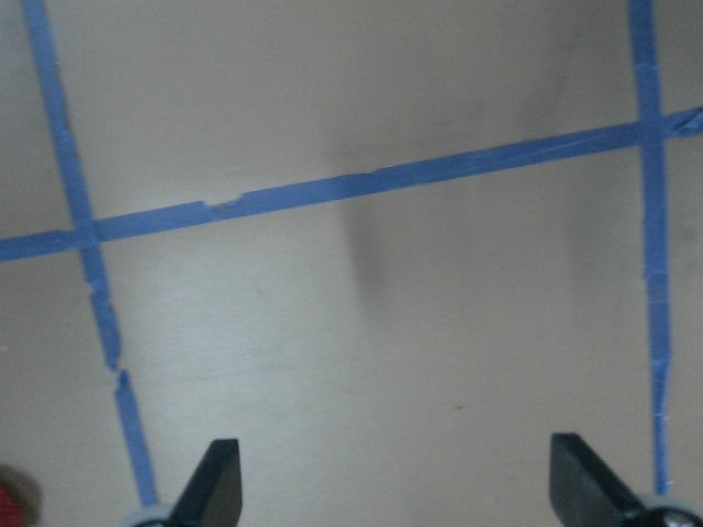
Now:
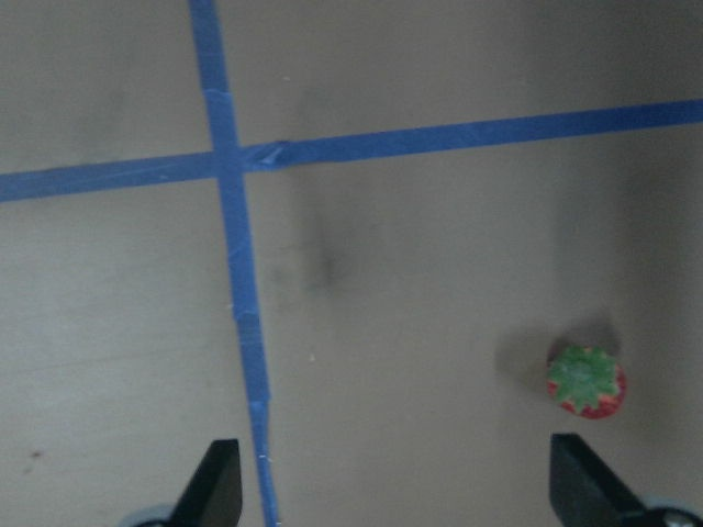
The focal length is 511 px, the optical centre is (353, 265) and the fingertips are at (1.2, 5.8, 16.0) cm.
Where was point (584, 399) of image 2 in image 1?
out of view
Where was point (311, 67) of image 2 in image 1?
out of view
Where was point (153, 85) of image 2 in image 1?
[591, 65]
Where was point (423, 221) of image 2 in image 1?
out of view
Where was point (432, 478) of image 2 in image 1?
out of view
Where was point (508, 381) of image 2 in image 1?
out of view
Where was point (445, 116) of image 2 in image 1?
out of view
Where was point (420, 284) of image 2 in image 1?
out of view
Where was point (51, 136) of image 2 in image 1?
[501, 119]
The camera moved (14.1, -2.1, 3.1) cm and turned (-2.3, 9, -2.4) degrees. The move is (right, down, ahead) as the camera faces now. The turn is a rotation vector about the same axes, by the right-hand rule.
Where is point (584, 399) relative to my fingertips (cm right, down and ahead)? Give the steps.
In image 1: out of view, so can't triangulate
Depth by eye ≈ 21.3 cm
Right of the camera = (x − centre x) × depth / focal length = (584 − 353) × 21.3 / 511 = 9.6 cm
Down from the camera = (y − centre y) × depth / focal length = (399 − 265) × 21.3 / 511 = 5.6 cm
From the fingertips = (right, down, depth) − fingertips = (9.6, 5.6, 21.3) − (1.2, 5.8, 16.0) = (8.4, -0.2, 5.3) cm
Is that point where the fingertips would close? no
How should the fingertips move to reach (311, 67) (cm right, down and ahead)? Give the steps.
In image 1: out of view, so can't triangulate
Depth by eye ≈ 19.5 cm
Right of the camera = (x − centre x) × depth / focal length = (311 − 353) × 19.5 / 511 = -1.6 cm
Down from the camera = (y − centre y) × depth / focal length = (67 − 265) × 19.5 / 511 = -7.6 cm
From the fingertips = (right, down, depth) − fingertips = (-1.6, -7.6, 19.5) − (1.2, 5.8, 16.0) = (-2.8, -13.4, 3.5) cm
Is that point where the fingertips would close? no
